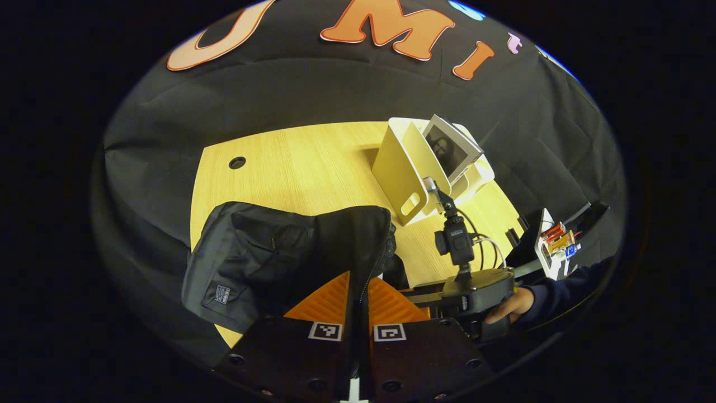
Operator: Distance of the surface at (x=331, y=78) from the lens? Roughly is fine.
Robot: 41 cm
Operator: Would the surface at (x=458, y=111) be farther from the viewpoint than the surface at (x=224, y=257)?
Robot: yes
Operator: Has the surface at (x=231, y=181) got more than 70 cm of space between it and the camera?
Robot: no
